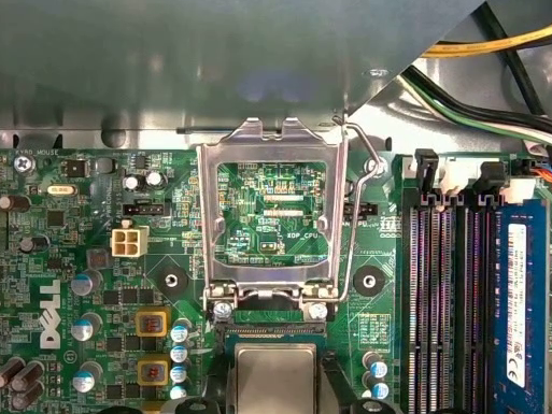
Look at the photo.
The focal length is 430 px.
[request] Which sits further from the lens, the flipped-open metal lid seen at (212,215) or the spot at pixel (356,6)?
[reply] The farther one is the flipped-open metal lid seen at (212,215).
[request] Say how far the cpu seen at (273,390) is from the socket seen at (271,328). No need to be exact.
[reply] 1 in
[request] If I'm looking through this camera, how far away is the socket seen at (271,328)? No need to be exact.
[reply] Estimated at 6 in.
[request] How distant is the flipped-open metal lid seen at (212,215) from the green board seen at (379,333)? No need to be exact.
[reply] About 3 in, straight-line.
